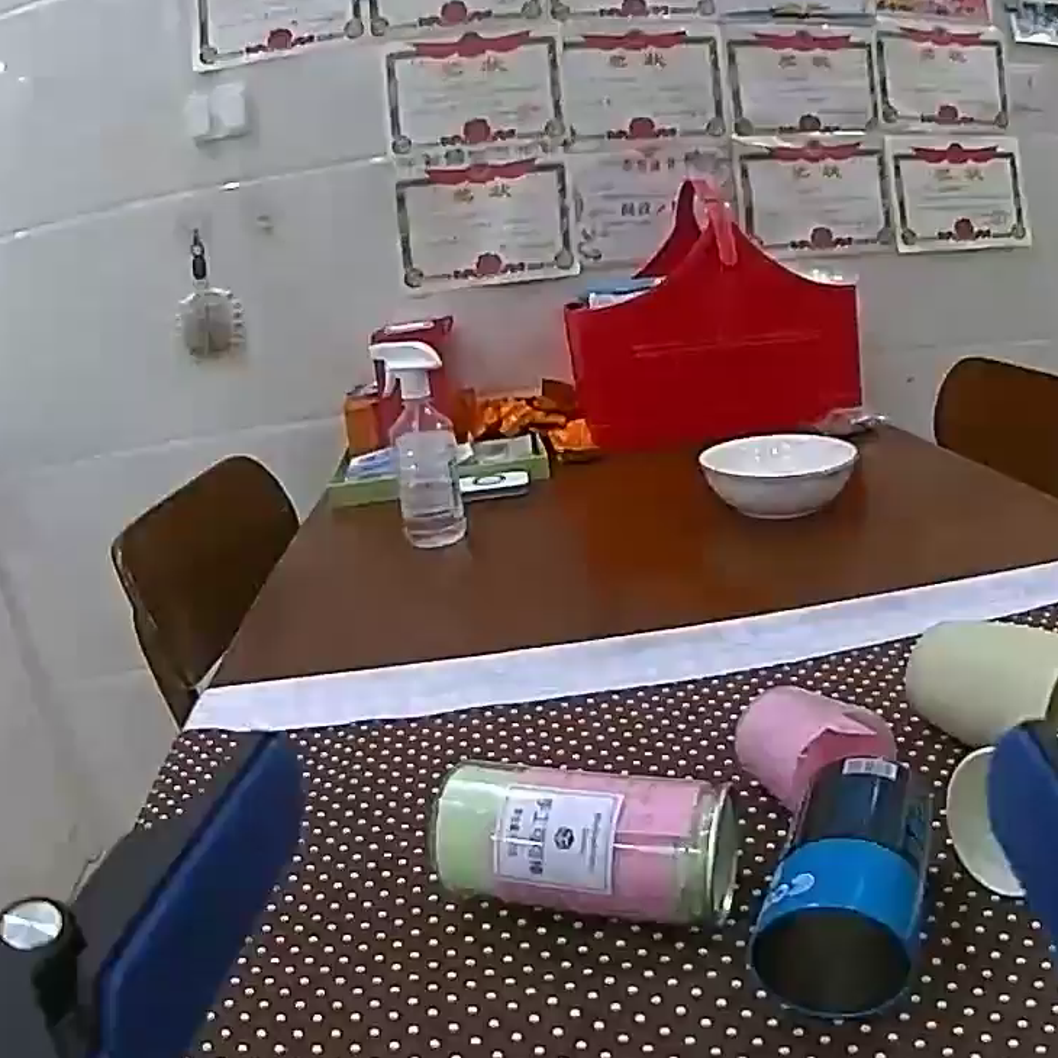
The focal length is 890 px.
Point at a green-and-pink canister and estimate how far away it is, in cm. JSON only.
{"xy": [584, 844], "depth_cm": 36.9}
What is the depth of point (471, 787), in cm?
39.9
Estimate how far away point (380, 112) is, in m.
1.269
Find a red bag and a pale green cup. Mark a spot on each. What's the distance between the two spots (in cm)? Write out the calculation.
Red bag: at (715, 355), depth: about 125.9 cm
Pale green cup: at (1009, 677), depth: about 45.3 cm
Offset in the image plane: about 31.0 cm
Depth offset = 125.9 - 45.3 = 80.6 cm
Distance = sqrt(offset in the image plane^2 + depth offset^2) = sqrt(31.0^2 + 80.6^2) = 86.4 cm
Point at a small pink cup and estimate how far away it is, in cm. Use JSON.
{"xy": [809, 742], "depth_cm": 43.0}
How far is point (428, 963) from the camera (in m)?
0.366
